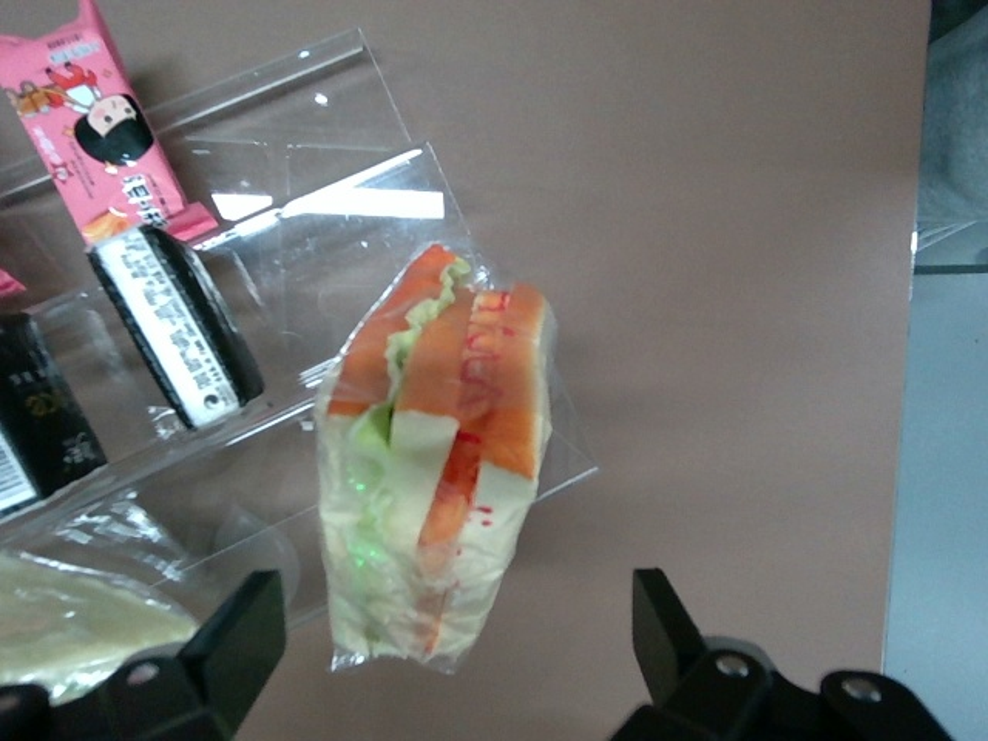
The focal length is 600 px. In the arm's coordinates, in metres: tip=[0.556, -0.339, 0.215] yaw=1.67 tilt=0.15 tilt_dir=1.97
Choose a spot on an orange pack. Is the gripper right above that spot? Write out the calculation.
Orange pack: at (440, 463)
Going straight down, the gripper lands at: (463, 575)
Offset right in the image ≈ -0.005 m
Offset up in the image ≈ 0.033 m
Image right, in the arm's axes = (cos(yaw), sin(yaw)) = (cos(1.67), sin(1.67)) = (-0.099, 0.995)
Image up, in the arm's axes = (-sin(yaw), cos(yaw)) = (-0.995, -0.099)
Move = offset right · image right + offset up · image up = -0.005 · (-0.099, 0.995) + 0.033 · (-0.995, -0.099) = (-0.032, -0.008) m
Goal = tip + move = (0.556, -0.339) + (-0.032, -0.008) = (0.524, -0.347) m
Distance to move = √((-0.032)² + (-0.008)²) = 0.033 m
Lined up (within 0.02 m)? 0.033 ≥ 0.02, so no
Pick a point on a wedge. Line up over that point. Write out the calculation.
Wedge: at (60, 625)
Going straight down, the gripper lands at: (463, 575)
Offset right in the image ≈ -0.120 m
Offset up in the image ≈ -0.023 m
Image right, in the arm's axes = (cos(yaw), sin(yaw)) = (cos(1.67), sin(1.67)) = (-0.099, 0.995)
Image up, in the arm's axes = (-sin(yaw), cos(yaw)) = (-0.995, -0.099)
Move = offset right · image right + offset up · image up = -0.120 · (-0.099, 0.995) + (-0.023) · (-0.995, -0.099) = (0.035, -0.117) m
Goal = tip + move = (0.556, -0.339) + (0.035, -0.117) = (0.591, -0.456) m
Distance to move = √(0.035² + (-0.117)²) = 0.122 m
Lined up before the move (within 0.02 m)? 0.122 ≥ 0.02, so no
